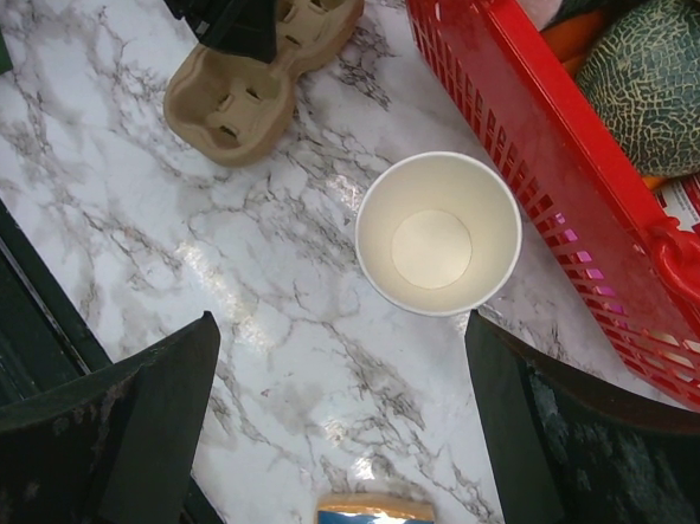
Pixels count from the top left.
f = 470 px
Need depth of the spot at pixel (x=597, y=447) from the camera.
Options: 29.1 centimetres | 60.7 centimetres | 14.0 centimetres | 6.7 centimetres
6.7 centimetres
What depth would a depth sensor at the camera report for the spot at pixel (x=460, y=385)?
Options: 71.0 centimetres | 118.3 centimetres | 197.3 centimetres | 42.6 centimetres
42.6 centimetres
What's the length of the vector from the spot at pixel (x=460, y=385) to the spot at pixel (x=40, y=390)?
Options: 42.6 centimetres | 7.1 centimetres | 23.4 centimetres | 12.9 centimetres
42.6 centimetres
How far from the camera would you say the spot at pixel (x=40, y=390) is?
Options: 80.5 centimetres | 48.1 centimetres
48.1 centimetres
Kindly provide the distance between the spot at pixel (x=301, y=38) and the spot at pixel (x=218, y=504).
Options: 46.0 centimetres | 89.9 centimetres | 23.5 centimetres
46.0 centimetres
